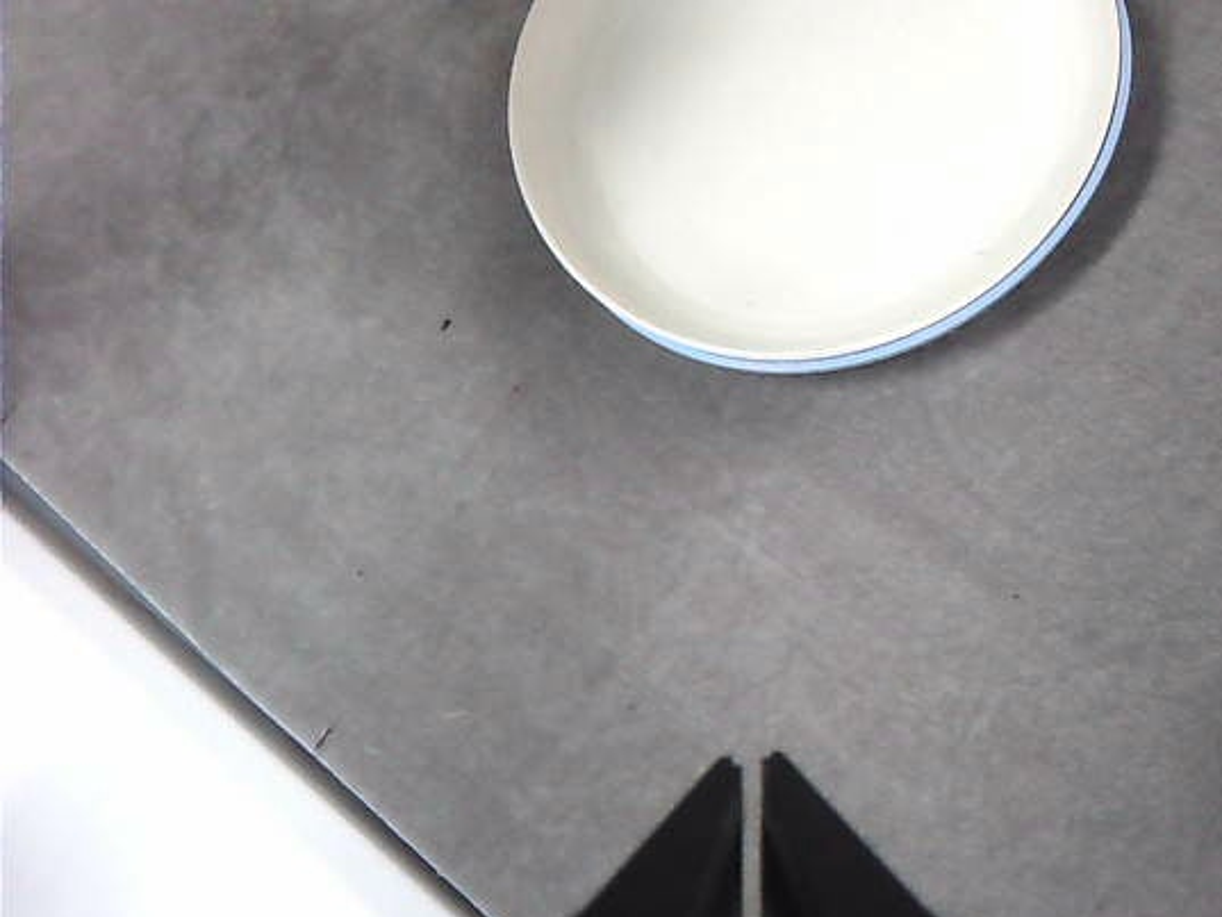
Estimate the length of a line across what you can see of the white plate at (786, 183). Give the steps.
Real span ≈ 18.9 cm
Opposite edges: (522, 186), (1093, 186)
Span in the image = 1093 - 522 = 571 px
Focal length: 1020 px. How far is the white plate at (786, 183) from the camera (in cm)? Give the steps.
Distance = focal length × real span / span in the image = 1020 × 18.9 / 571 = 33.8 cm
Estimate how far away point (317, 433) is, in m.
0.395
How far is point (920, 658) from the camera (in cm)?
31.4
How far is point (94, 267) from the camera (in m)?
0.448
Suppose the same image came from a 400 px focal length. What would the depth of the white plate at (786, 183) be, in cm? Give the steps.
Distance = focal length × real span / span in the image = 400 × 18.9 / 571 = 13.2 cm
